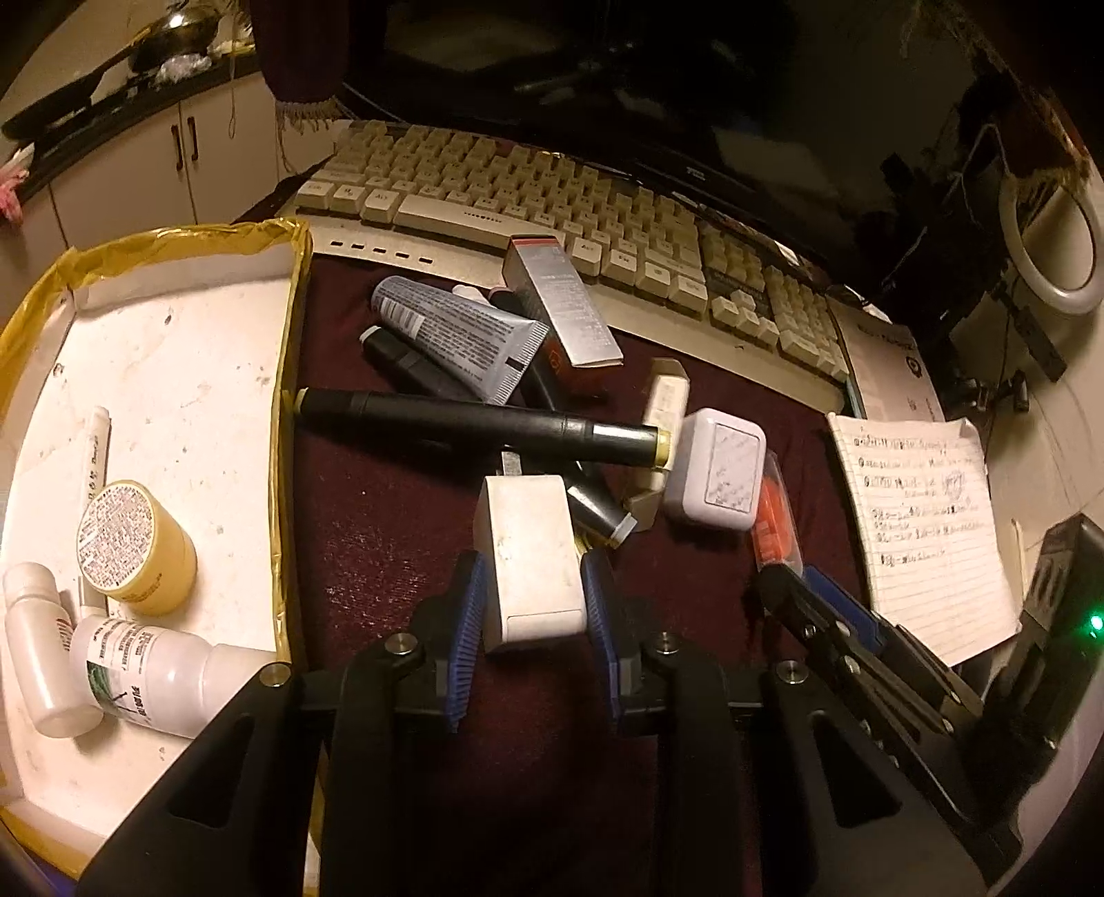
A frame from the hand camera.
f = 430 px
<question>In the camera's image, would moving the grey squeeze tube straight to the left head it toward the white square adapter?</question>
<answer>no</answer>
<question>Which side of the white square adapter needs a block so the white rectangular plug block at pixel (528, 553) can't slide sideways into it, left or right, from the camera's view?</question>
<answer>left</answer>
